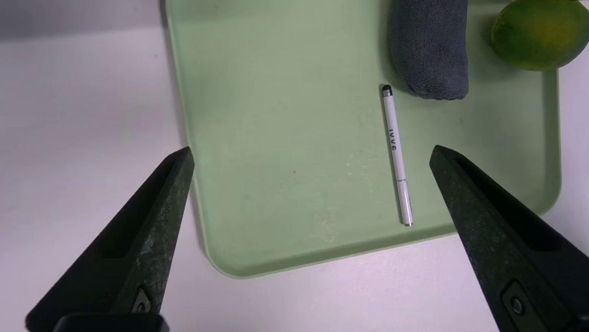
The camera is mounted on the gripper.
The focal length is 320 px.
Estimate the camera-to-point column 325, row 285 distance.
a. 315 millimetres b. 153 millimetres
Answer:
a.
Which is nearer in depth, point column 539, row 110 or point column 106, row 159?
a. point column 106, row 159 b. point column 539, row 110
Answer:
a.
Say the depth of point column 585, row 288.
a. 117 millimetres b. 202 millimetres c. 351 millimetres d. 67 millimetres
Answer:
d.
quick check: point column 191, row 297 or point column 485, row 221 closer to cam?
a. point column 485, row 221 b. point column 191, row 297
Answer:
a.
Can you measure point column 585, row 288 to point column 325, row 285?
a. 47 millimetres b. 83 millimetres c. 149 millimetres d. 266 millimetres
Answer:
d.
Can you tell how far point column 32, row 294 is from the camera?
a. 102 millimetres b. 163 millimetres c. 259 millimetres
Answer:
c.
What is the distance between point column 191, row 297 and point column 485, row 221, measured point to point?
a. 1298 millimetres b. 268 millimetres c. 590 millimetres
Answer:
b.
